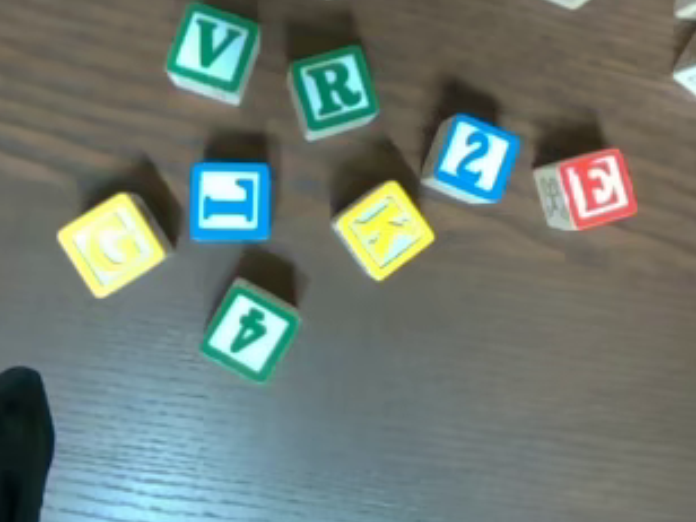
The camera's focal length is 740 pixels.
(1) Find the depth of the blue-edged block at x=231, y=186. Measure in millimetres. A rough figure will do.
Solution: 287
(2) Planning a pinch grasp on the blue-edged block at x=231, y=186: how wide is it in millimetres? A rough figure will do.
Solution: 30
